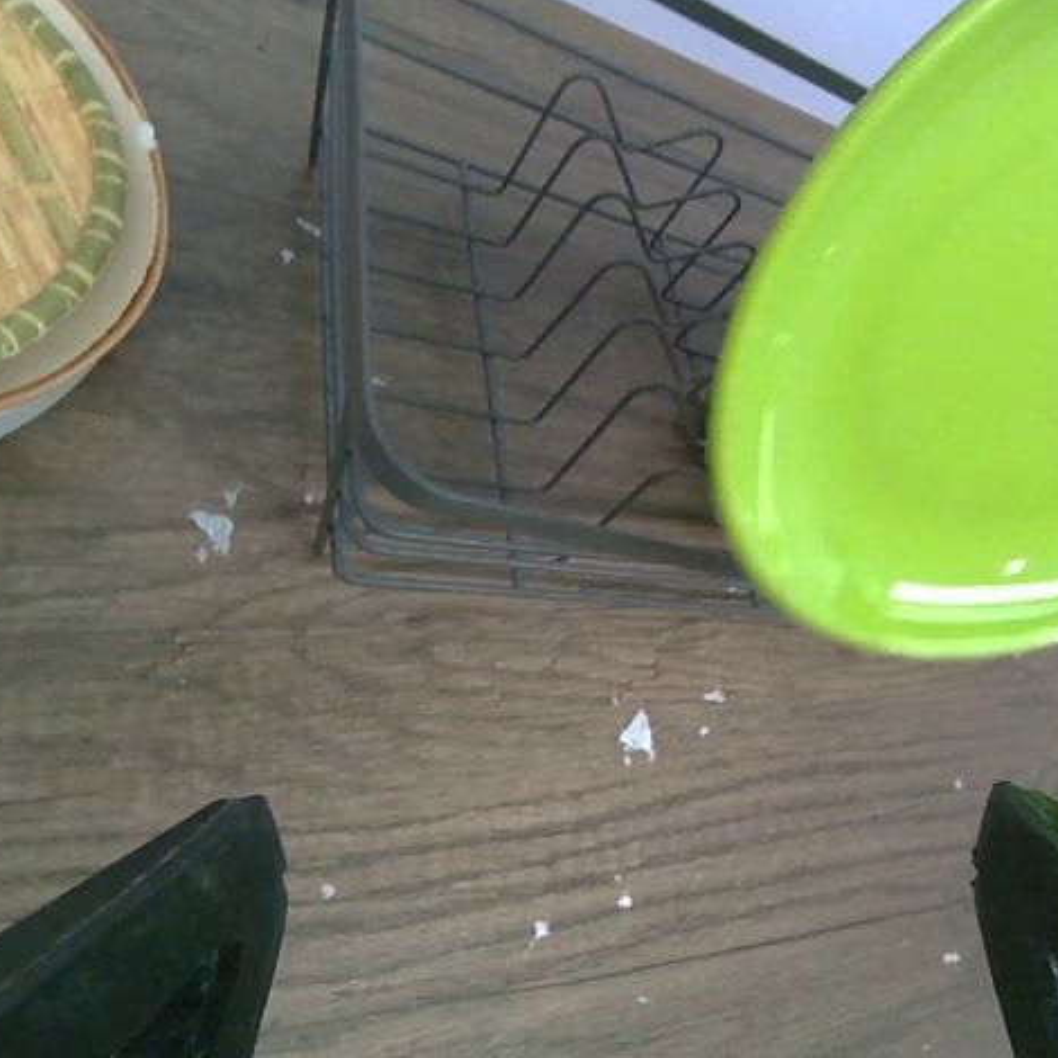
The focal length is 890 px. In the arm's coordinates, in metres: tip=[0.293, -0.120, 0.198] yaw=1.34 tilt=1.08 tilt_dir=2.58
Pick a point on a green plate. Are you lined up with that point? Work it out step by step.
Green plate: at (1027, 377)
Where the gripper would land if it went straight down: (257, 976)
Offset right in the image ≈ 0.088 m
Offset up in the image ≈ 0.098 m
Image right, in the arm's axes = (cos(yaw), sin(yaw)) = (cos(1.34), sin(1.34)) = (0.229, 0.973)
Image up, in the arm's axes = (-sin(yaw), cos(yaw)) = (-0.973, 0.229)
Move = offset right × image right + offset up × image up = 0.088 × (0.229, 0.973) + 0.098 × (-0.973, 0.229) = (-0.075, 0.108) m
Target = tip + move = (0.293, -0.120) + (-0.075, 0.108) = (0.218, -0.012) m
Distance to move = √((-0.075)² + 0.108²) = 0.131 m
Lined up (within 0.02 m)? 0.131 ≥ 0.02, so no
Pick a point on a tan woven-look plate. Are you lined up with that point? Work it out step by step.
Tan woven-look plate: at (122, 293)
Where the gripper would land if it went straight down: (257, 976)
Offset right in the image ≈ -0.082 m
Offset up in the image ≈ 0.170 m
Image right, in the arm's axes = (cos(yaw), sin(yaw)) = (cos(1.34), sin(1.34)) = (0.229, 0.973)
Image up, in the arm's axes = (-sin(yaw), cos(yaw)) = (-0.973, 0.229)
Move = offset right × image right + offset up × image up = -0.082 × (0.229, 0.973) + 0.170 × (-0.973, 0.229) = (-0.184, -0.041) m
Target = tip + move = (0.293, -0.120) + (-0.184, -0.041) = (0.109, -0.161) m
Distance to move = √((-0.184)² + (-0.041)²) = 0.189 m
Lined up (within 0.02 m)? 0.189 ≥ 0.02, so no
